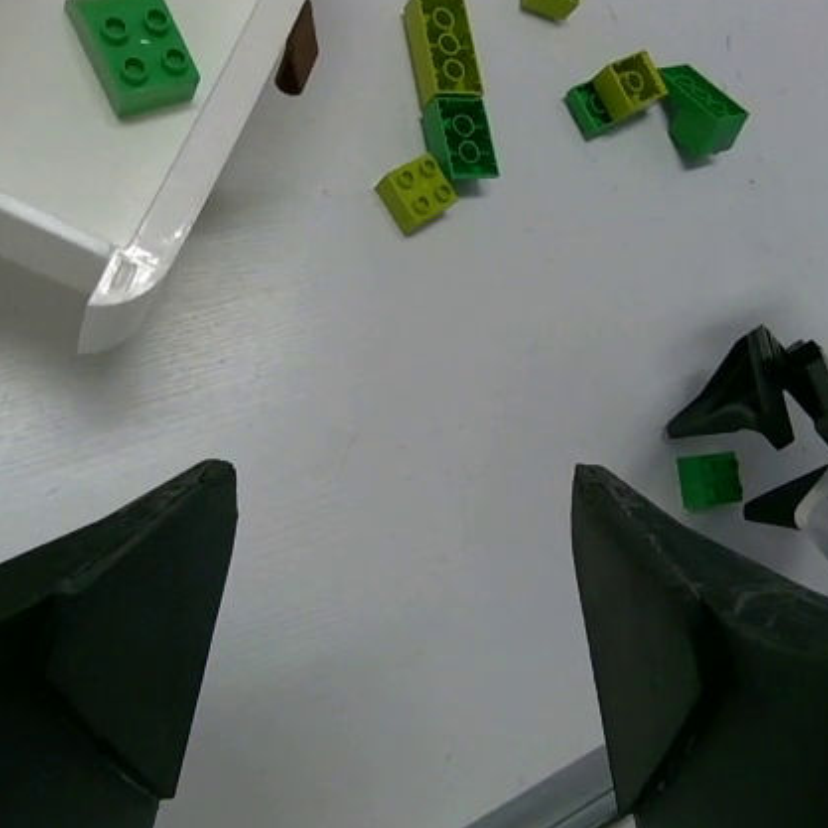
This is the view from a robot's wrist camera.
Once the photo is flipped top to bottom, which side of the frame holds the bright green lego at [128, 28], left or right? left
Scanning the camera image from right to left, does the bright green lego at [128, 28] show up later than the gripper? yes
If you crop this photo a little at a time from the top edge, which of the yellow-green square brick at [414, 191] or the bright green lego at [128, 28] gets cut off first? the bright green lego
Would the yellow-green square brick at [414, 191] lead if the yellow-green square brick at [414, 191] and the bright green lego at [128, 28] got reeled in toward the camera together? no
If a robot cleared objects in order of distance from the camera, nearest first, would the bright green lego at [128, 28] be cleared before the yellow-green square brick at [414, 191]? yes
